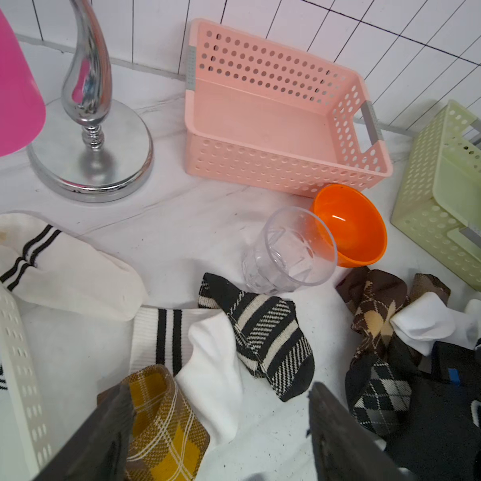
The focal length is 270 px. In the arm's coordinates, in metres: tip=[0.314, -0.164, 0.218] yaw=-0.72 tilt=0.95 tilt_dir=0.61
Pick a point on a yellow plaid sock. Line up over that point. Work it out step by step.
Yellow plaid sock: at (166, 421)
Going straight down, the gripper lands at: (152, 384)
Error right in the picture: about 0.007 m
Error up in the picture: about -0.022 m
Picture right, in the arm's axes = (cos(yaw), sin(yaw)) = (cos(-0.72), sin(-0.72)) = (0.752, -0.659)
Picture up, in the arm's axes = (-sin(yaw), cos(yaw)) = (0.659, 0.752)
Move = error right * picture right + error up * picture up = 0.007 * (0.752, -0.659) + (-0.022) * (0.659, 0.752) = (-0.009, -0.021) m
New position = tip + move = (0.314, -0.164) + (-0.009, -0.021) = (0.305, -0.185) m
Length of the move = sqrt((-0.009)^2 + (-0.021)^2) = 0.023 m
Lined up before moving (within 0.02 m)? 0.023 >= 0.02, so no
